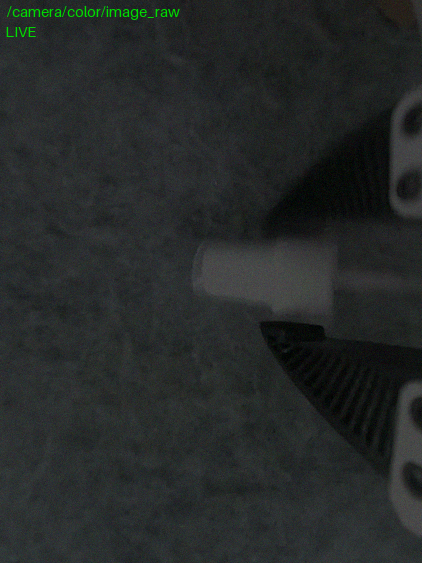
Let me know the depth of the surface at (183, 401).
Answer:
16.7 cm.
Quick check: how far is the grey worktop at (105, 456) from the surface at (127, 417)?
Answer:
2.2 cm.
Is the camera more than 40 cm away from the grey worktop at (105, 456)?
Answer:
No.
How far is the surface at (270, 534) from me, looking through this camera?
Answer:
17.1 cm.
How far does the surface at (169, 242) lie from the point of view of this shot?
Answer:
16.6 cm.
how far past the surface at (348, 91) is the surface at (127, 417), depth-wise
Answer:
2.6 cm.
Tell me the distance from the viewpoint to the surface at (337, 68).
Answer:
14.5 cm.
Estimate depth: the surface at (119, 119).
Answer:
16.6 cm.
